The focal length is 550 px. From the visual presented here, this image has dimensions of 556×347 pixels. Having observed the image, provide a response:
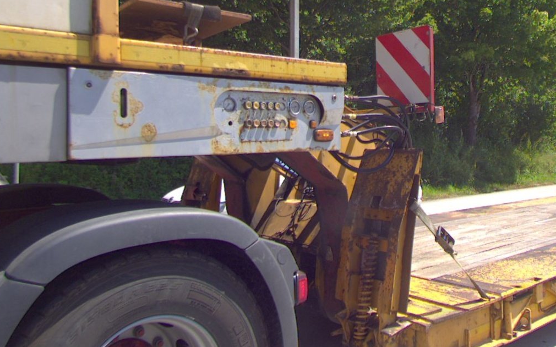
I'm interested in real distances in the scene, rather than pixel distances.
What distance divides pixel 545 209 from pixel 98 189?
562cm

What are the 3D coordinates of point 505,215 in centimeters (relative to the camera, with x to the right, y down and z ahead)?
(281, 50, 654)

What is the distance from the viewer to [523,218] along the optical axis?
20.5 feet

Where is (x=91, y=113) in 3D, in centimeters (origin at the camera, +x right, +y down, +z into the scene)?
(-69, -22, 213)

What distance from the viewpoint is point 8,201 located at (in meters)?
3.47

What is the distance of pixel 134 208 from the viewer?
13.1ft

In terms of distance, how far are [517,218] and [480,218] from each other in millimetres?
418

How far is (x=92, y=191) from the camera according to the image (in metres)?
3.75

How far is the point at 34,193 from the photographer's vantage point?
3.56m

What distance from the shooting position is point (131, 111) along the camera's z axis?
220 centimetres

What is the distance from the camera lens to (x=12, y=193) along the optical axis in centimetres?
349

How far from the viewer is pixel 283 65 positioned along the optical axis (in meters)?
2.36

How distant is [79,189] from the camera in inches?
147

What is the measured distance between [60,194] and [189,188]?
1.35m

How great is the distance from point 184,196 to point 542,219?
159 inches

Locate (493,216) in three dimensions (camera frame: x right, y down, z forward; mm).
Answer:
(2603, 509, 6407)

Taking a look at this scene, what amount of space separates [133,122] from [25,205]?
5.11 feet
